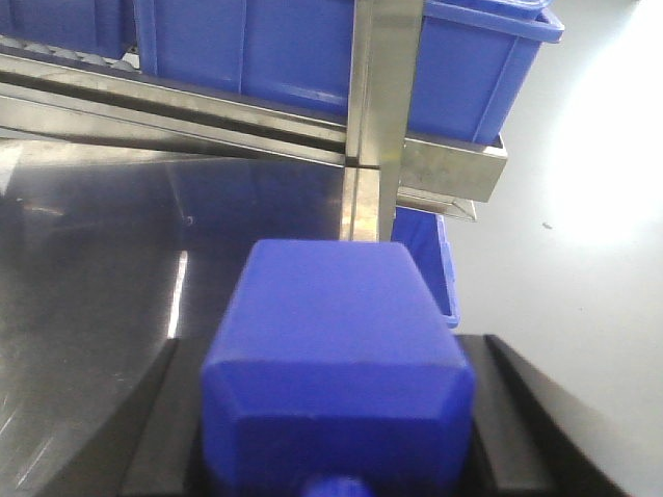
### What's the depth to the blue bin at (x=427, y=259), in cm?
116.5

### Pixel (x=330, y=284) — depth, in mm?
95

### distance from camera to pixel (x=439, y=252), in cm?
113.1

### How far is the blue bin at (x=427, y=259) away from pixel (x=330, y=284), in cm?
109.1

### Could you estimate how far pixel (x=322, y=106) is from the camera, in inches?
24.8

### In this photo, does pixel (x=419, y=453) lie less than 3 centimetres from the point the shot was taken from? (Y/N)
N

